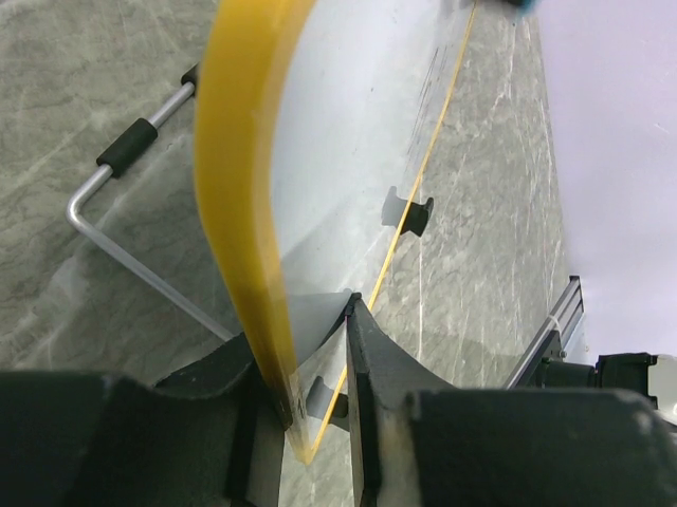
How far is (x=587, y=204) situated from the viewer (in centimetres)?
70.2

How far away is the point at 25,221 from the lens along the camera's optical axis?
147mm

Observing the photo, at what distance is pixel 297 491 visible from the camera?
238 millimetres

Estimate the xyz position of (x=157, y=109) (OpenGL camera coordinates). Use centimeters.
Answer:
(-8.0, 6.6, -18.4)

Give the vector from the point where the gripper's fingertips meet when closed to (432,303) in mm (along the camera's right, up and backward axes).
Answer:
(88, -23, -208)

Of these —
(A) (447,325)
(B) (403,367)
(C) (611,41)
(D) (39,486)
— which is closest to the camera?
(D) (39,486)

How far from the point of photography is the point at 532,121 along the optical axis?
1.929 feet

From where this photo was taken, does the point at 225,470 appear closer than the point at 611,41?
Yes

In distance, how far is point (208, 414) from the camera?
5.3cm

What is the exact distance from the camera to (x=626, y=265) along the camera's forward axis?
69.7 centimetres

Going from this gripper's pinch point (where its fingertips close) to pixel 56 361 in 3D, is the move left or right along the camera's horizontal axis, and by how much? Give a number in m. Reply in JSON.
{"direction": "left", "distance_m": 0.098}

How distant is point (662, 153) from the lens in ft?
2.027

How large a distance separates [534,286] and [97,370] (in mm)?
551

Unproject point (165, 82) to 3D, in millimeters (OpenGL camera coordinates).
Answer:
(-78, 79, -187)

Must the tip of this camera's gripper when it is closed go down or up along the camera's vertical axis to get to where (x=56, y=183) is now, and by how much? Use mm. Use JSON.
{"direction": "up", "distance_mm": 45}

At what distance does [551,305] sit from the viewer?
63.1cm

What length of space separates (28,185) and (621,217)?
78.7 centimetres

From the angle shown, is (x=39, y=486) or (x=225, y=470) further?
(x=225, y=470)

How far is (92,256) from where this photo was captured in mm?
163

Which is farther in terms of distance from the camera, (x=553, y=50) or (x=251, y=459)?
(x=553, y=50)

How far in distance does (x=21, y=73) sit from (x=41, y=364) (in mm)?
106

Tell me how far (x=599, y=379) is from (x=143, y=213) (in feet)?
1.741

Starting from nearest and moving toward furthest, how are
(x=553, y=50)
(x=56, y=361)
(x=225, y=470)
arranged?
1. (x=225, y=470)
2. (x=56, y=361)
3. (x=553, y=50)

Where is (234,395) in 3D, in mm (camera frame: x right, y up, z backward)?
(-17, -23, -67)

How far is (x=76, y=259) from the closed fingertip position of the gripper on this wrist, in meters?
0.096

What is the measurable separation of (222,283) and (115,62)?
0.350ft

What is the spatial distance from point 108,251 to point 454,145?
0.328 metres
